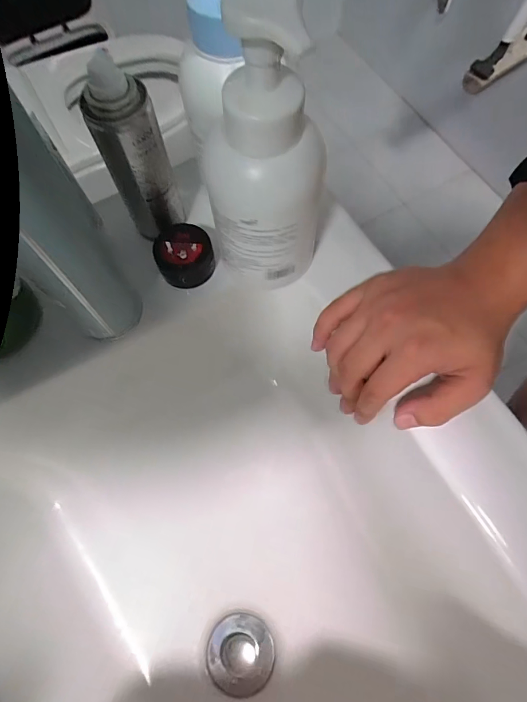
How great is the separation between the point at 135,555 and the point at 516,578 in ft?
1.038

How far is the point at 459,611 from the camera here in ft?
1.067

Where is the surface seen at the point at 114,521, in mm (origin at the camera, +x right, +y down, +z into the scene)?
(-142, 163, 392)

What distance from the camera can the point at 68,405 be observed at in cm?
37.9

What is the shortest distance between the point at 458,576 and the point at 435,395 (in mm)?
164

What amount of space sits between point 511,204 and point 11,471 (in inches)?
18.04

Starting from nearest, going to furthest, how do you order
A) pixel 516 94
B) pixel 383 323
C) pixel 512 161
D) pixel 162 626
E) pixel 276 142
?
pixel 276 142 → pixel 383 323 → pixel 162 626 → pixel 516 94 → pixel 512 161

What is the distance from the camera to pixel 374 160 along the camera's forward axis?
1430 mm

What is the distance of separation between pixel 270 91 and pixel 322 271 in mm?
164

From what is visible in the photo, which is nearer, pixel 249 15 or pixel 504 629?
pixel 249 15

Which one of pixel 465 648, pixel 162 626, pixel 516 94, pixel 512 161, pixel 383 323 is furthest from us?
pixel 512 161

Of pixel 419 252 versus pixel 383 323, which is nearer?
pixel 383 323

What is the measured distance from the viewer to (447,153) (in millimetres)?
1467

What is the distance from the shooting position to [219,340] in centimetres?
38.5

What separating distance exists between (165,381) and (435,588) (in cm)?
29.7

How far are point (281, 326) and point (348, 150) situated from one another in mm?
1236

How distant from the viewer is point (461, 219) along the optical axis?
1317mm

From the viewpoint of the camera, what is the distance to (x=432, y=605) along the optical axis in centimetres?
34.0

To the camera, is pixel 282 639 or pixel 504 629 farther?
pixel 282 639

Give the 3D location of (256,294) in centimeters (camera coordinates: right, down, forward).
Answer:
(-0.6, -4.9, 35.3)

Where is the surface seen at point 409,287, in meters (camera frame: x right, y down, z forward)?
(0.105, -0.046, 0.295)

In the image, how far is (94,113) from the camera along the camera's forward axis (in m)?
0.254

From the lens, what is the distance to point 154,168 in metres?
0.295
